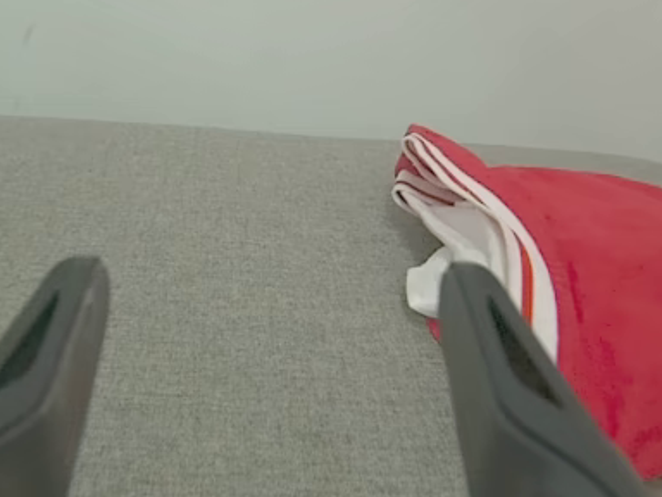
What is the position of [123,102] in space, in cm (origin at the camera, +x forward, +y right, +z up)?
(63.9, -16.0, 11.1)

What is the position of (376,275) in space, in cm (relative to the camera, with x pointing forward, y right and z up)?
(33.9, 1.7, -1.0)

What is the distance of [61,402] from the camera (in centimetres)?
8.6

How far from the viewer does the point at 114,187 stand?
375 mm

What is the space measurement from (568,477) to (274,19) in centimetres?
57.7

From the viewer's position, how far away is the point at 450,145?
1.225ft

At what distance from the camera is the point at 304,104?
65.8cm

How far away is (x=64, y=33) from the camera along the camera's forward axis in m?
0.60

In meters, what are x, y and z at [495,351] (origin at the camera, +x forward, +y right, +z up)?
(0.092, 0.017, -0.011)

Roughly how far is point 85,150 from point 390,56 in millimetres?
307

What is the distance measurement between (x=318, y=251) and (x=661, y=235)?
13.2 centimetres

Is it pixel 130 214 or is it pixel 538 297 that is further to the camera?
pixel 130 214

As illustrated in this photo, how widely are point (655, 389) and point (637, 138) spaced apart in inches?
19.22

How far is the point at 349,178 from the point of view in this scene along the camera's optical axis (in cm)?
41.4

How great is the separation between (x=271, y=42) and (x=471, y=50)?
155 millimetres

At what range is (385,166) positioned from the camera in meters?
0.43

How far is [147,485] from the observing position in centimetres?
23.7

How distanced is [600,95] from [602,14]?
0.223 ft

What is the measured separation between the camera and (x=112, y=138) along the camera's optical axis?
422mm
